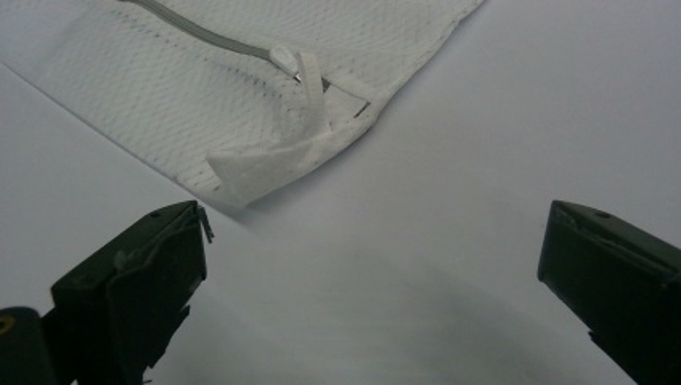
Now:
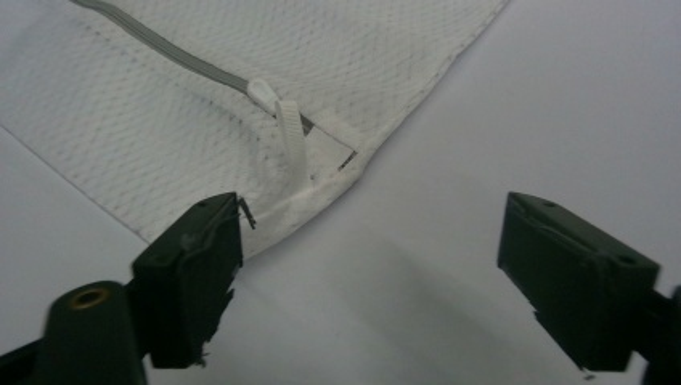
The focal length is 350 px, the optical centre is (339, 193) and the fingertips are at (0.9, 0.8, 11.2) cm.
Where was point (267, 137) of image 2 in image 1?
[289, 93]
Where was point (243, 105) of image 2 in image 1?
[266, 69]
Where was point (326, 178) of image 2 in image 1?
[343, 124]
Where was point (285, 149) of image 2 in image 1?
[305, 102]
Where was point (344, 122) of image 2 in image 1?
[358, 80]
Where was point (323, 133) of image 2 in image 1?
[339, 90]
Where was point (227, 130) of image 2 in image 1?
[252, 92]
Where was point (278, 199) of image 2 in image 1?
[300, 139]
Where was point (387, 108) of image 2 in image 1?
[396, 67]
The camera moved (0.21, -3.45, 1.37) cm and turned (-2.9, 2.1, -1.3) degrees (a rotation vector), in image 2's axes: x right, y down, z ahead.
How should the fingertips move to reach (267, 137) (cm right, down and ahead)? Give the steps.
Match in image 1: (289, 93)
Lens distortion: small
Corrected for the turn = (289, 93) rotated by (2.9, -2.1, 1.3) degrees = (277, 72)
Shift in y = 72 − 137 = -65 px
Pixels from centre = 72 − 193 = -121 px
Depth = (focal length × move down − pixels from centre × move ahead) / shift = (350 × (-3.45) − (-121) × 1.37) / (-65) = (-1207.5 − (-165.77)) / (-65) = -1041.73 / (-65) = 16.0 cm
Right of the camera = (x − centre x) × depth / focal length = (267 − 339) × 16.0 / 350 = -3.3 cm
Down from the camera = (y − centre y) × depth / focal length = (137 − 193) × 16.0 / 350 = -2.6 cm
From the fingertips = (right, down, depth) − fingertips = (-3.3, -2.6, 16.0) − (0.9, 0.8, 11.2) = (-4.2, -3.4, 4.8) cm
Would the fingertips close on that exact spot? no
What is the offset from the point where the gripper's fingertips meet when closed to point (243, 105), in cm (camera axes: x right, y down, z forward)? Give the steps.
Match in image 1: (266, 69)
Lens distortion: small
Corrected for the turn = (266, 69) rotated by (2.9, -2.1, 1.3) degrees = (254, 46)
Shift in y = 46 − 105 = -59 px
Pixels from centre = 46 − 193 = -147 px
Depth = (focal length × move down − pixels from centre × move ahead) / shift = (350 × (-3.45) − (-147) × 1.37) / (-59) = (-1207.5 − (-201.39)) / (-59) = -1006.11 / (-59) = 17.1 cm
Right of the camera = (x − centre x) × depth / focal length = (243 − 339) × 17.1 / 350 = -4.7 cm
Down from the camera = (y − centre y) × depth / focal length = (105 − 193) × 17.1 / 350 = -4.3 cm
From the fingertips = (right, down, depth) − fingertips = (-4.7, -4.3, 17.1) − (0.9, 0.8, 11.2) = (-5.6, -5.1, 5.9) cm
Would the fingertips close on that exact spot? no
